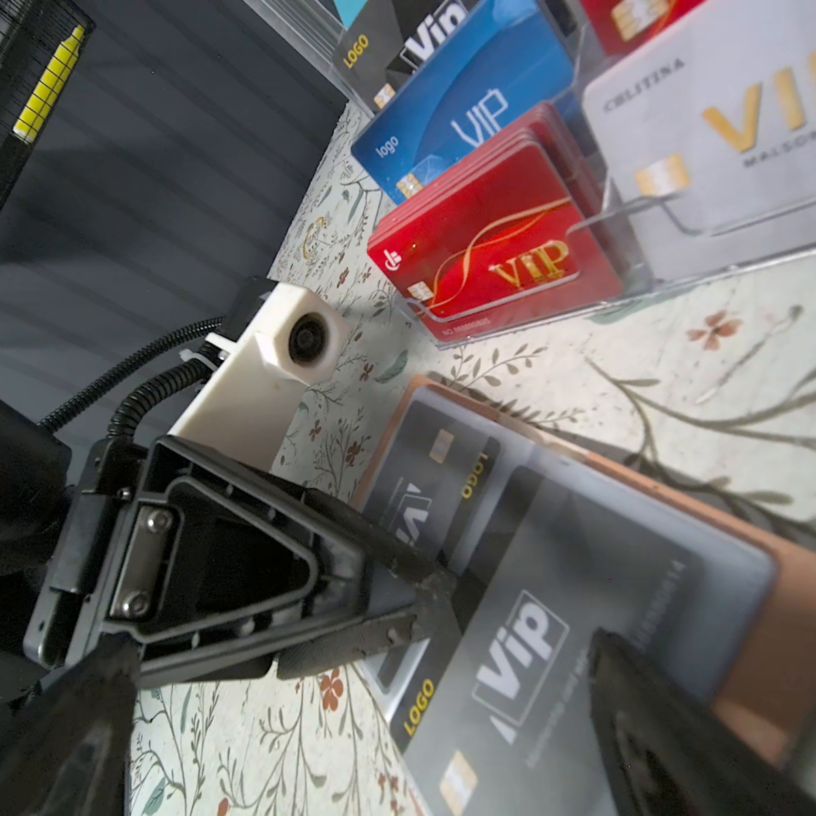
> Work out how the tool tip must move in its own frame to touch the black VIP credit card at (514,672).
right 3.9 cm / down 2.4 cm / forward 1.3 cm
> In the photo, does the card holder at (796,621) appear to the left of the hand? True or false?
false
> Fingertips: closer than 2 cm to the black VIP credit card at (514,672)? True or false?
false
